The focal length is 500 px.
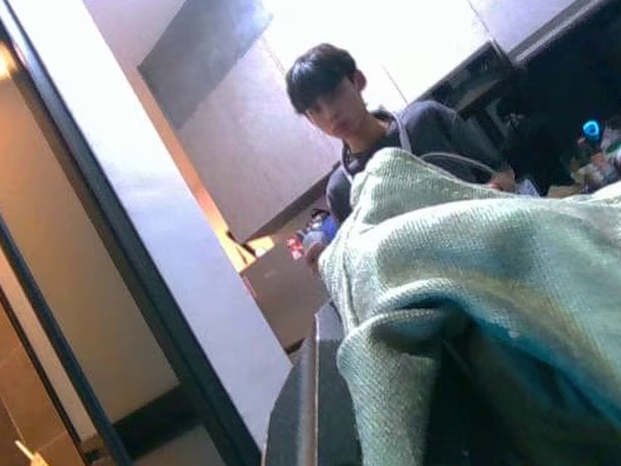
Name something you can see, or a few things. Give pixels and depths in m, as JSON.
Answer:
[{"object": "pale green cloth", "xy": [535, 287], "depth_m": 0.064}]

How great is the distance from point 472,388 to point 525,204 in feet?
0.084

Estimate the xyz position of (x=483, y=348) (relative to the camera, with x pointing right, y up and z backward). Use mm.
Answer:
(23, -15, -65)

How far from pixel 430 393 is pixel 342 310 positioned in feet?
0.072

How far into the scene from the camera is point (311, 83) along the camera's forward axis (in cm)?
142.9

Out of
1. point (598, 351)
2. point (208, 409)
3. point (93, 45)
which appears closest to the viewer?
point (598, 351)

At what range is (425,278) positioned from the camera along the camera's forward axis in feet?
0.217

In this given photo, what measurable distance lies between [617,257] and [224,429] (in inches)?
37.43

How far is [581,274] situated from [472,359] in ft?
0.058

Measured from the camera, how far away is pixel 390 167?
0.101 metres

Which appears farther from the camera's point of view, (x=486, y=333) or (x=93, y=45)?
(x=93, y=45)

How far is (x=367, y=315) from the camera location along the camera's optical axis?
6.9 cm

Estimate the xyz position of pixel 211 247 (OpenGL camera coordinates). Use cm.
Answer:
(-23.2, -3.4, -116.4)

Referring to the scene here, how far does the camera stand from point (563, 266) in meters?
0.063

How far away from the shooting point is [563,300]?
0.062m

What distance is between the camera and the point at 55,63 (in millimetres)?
1117

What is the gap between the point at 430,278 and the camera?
0.066 meters
